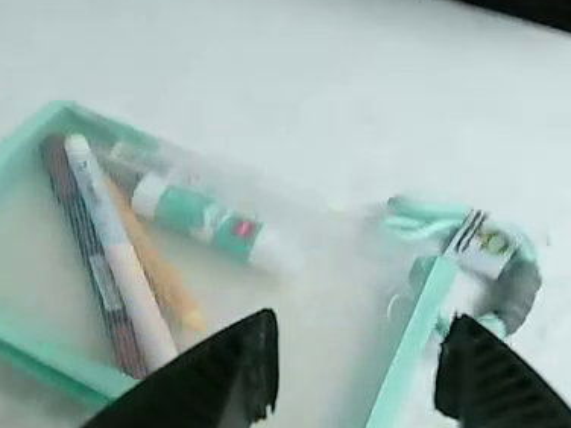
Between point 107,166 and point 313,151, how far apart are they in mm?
112

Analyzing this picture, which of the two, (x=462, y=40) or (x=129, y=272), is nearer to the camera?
(x=129, y=272)

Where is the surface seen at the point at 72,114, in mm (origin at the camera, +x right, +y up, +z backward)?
(-107, 50, -352)

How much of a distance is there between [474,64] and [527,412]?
0.385m

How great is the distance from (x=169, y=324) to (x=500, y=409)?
21.4 centimetres

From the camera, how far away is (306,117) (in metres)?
0.402

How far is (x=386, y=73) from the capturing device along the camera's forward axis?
0.439m

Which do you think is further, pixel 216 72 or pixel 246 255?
pixel 216 72

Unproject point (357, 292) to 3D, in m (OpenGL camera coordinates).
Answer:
(0.034, -0.037, -0.323)

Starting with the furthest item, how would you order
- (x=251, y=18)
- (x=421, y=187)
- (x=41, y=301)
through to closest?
(x=251, y=18) → (x=421, y=187) → (x=41, y=301)

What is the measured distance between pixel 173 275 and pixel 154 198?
0.040 m

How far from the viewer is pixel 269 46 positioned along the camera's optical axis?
444 mm

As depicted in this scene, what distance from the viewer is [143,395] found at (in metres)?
0.110

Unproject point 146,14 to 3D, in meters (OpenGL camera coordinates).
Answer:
(-0.090, 0.129, -0.451)

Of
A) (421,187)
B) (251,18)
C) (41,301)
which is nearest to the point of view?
(41,301)

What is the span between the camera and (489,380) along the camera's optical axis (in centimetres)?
11.2

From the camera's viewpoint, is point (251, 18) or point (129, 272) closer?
point (129, 272)

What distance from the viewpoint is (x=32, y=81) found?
1.303 feet

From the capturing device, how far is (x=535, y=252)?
0.348 metres

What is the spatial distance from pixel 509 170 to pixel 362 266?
0.391 ft

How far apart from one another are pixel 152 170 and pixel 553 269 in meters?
0.212

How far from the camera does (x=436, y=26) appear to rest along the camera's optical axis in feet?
1.575

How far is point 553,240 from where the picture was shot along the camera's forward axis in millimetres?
358
